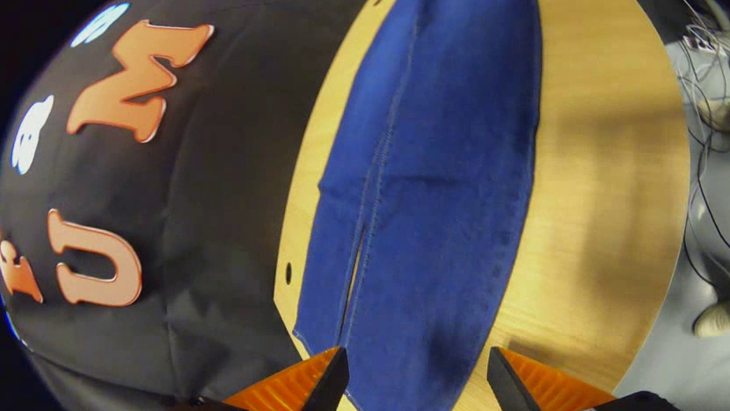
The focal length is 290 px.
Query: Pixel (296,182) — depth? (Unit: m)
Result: Depth: 0.720 meters.
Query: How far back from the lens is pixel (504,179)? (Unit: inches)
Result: That's 6.8 inches.
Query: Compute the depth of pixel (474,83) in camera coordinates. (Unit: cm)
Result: It's roughly 21.5 centimeters from the lens.
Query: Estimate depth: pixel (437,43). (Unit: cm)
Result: Close to 27.8 centimeters.
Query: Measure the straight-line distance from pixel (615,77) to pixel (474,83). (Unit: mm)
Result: Just about 128 millimeters.
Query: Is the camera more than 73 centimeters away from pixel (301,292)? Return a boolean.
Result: false
